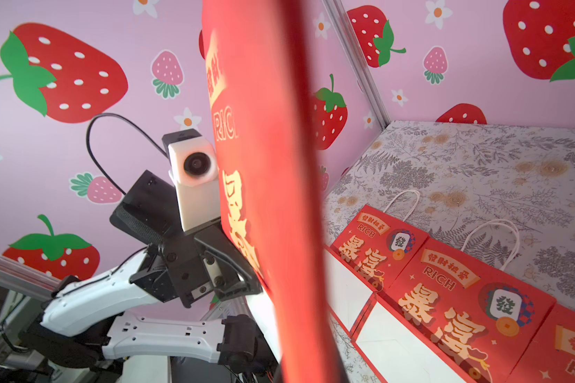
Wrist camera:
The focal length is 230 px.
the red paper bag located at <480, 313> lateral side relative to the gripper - Right
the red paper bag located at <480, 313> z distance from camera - 38.5 cm
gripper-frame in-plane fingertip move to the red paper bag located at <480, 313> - 28.1 cm right, then 23.4 cm down
